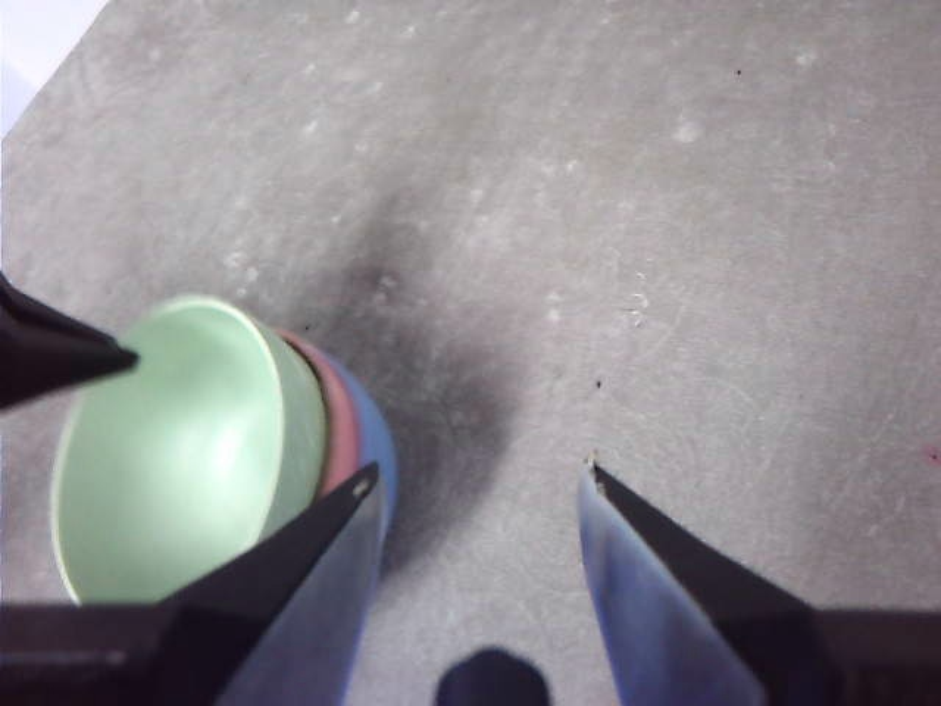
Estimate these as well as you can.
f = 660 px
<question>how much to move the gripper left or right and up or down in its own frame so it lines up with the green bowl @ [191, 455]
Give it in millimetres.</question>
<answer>Move 147 millimetres to the left and 99 millimetres down.</answer>
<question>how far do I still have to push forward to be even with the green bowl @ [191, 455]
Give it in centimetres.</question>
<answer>18.1 centimetres in the pointing direction.</answer>
